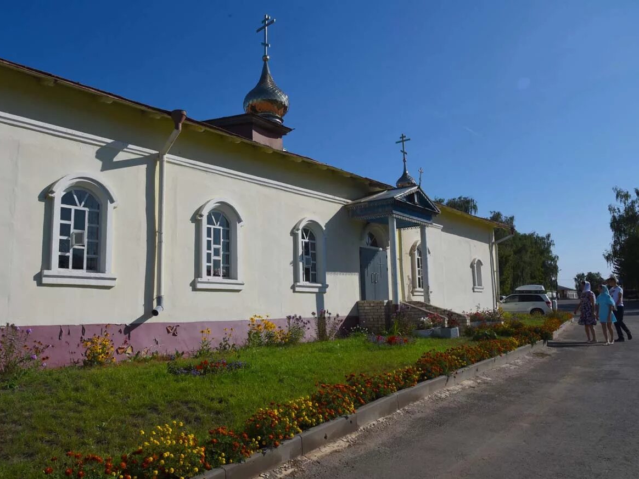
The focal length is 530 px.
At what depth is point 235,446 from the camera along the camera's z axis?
459 cm

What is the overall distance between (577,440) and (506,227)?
19.7 m

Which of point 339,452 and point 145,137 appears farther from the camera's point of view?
point 145,137

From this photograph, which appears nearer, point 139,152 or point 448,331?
point 139,152

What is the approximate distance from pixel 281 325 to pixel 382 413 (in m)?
6.07

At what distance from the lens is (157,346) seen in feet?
32.3

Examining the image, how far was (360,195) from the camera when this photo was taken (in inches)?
623

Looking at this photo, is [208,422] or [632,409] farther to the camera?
[632,409]

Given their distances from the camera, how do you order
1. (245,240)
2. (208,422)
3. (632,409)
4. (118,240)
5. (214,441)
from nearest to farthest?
(214,441), (208,422), (632,409), (118,240), (245,240)

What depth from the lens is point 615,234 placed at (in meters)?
51.8

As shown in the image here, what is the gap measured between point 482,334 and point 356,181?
5608mm

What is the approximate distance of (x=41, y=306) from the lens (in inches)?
327

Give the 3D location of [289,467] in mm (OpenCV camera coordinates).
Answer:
(-277, 2110, 4928)

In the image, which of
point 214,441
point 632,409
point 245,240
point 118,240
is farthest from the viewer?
point 245,240

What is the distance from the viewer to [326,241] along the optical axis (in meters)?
14.2

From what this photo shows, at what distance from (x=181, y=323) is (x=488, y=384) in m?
5.69

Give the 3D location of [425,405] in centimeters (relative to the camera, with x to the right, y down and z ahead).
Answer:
(145, 226, 727)

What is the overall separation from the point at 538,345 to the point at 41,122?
11891mm

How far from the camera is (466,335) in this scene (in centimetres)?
1367

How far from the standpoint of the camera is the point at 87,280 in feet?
29.1

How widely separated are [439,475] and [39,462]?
3.36 metres

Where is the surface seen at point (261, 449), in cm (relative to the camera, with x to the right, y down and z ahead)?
(-53, 193, 489)

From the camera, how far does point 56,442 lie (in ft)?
15.7
